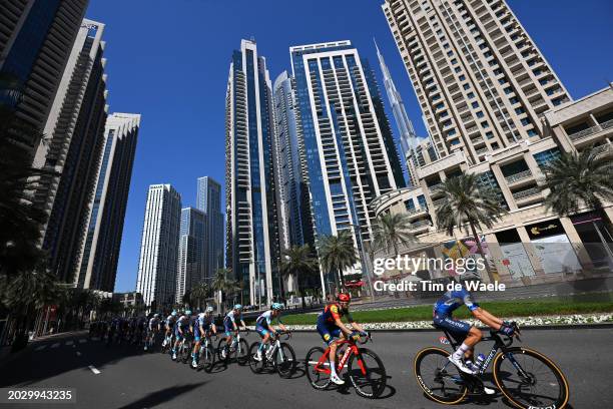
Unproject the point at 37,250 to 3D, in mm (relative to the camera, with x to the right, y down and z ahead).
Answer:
(-17206, 2916, 17250)

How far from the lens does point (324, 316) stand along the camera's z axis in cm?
638

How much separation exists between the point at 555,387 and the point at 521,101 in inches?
2917

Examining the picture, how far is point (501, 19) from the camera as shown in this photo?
66.1 meters

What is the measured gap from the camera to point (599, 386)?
459 cm

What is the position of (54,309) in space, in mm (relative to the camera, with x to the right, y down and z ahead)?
(-55534, 23075, 59438)

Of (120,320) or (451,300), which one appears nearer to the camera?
(451,300)

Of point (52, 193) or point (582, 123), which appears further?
point (52, 193)

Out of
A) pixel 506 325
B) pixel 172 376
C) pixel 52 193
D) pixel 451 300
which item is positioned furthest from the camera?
pixel 52 193

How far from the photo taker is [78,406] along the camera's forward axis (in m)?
6.43

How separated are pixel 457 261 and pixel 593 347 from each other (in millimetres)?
23858

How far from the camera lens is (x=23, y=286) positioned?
28.8 meters

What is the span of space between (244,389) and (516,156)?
1993 inches

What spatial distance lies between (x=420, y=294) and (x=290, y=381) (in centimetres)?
2598

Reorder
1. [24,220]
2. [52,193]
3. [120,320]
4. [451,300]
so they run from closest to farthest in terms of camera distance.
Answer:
[451,300]
[24,220]
[120,320]
[52,193]

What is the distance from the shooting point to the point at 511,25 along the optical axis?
65.1m

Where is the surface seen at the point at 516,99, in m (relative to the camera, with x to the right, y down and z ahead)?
(46.79, -23.34, 60.12)

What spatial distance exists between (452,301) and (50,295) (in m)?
48.8

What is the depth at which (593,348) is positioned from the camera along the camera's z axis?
686cm

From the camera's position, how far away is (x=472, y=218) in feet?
99.3

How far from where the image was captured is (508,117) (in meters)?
59.5

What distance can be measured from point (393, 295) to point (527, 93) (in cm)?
5421
